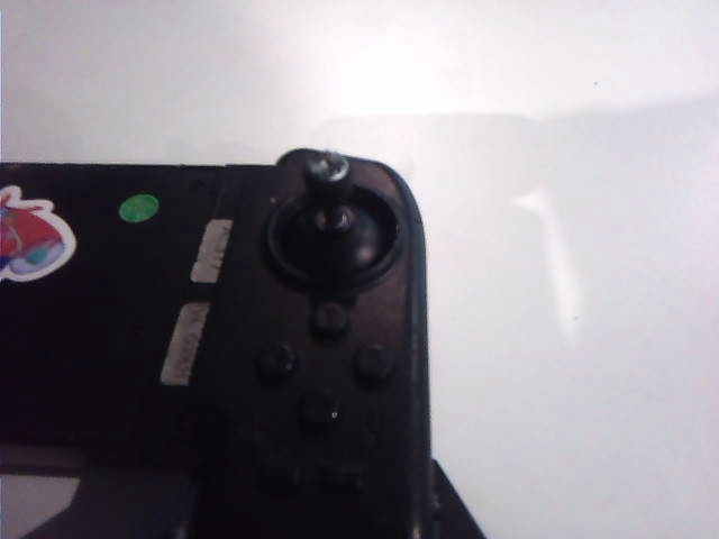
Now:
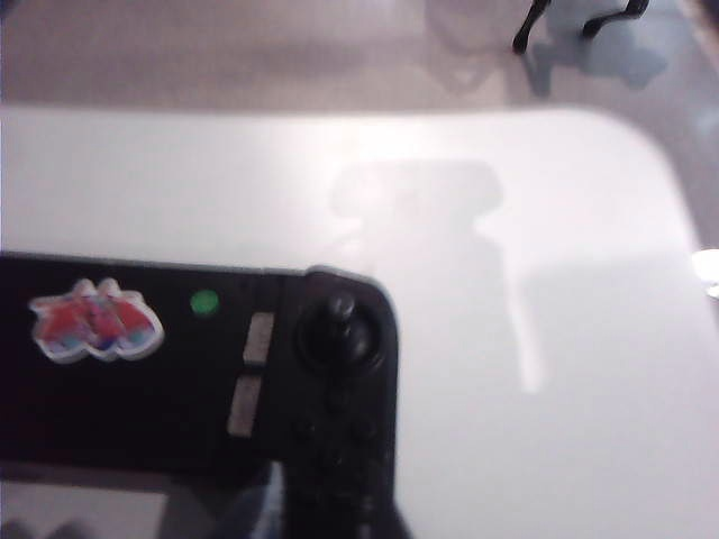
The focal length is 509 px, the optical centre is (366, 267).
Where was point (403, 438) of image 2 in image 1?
[434, 391]
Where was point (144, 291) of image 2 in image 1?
[56, 199]
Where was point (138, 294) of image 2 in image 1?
[48, 203]
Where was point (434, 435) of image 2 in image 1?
[477, 385]
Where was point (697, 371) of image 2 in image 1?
out of view
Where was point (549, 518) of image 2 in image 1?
[661, 498]
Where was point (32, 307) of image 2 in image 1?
out of view
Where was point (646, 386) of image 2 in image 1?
out of view
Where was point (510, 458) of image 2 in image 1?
[593, 414]
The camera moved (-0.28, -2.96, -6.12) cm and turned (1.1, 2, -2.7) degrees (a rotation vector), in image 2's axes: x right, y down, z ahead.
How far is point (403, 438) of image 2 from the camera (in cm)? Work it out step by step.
Match in image 1: (434, 391)
Lens distortion: small
Corrected for the turn = (434, 391) rotated by (-1.1, -2, 2.7) degrees = (410, 404)
Parallax in y = 404 − 438 = -34 px
Pixels from centre = 404 − 267 = 137 px
Depth = (focal length × move down − pixels from centre × move ahead) / parallax = (509 × (-2.96) − 137 × (-6.12)) / (-34) = (-1506.64 − (-838.44)) / (-34) = -668.2 / (-34) = 19.7 cm
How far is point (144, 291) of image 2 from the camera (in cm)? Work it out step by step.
Match in image 1: (56, 199)
Lens distortion: small
Corrected for the turn = (56, 199) rotated by (-1.1, -2, 2.7) degrees = (35, 192)
Parallax in x = 35 − 144 = -109 px
Pixels from centre = 35 − 366 = -331 px
Depth = (focal length × move right − pixels from centre × move ahead) / parallax = (509 × (-0.28) − (-331) × (-6.12)) / (-109) = (-142.52 − 2025.72) / (-109) = -2168.24 / (-109) = 19.9 cm
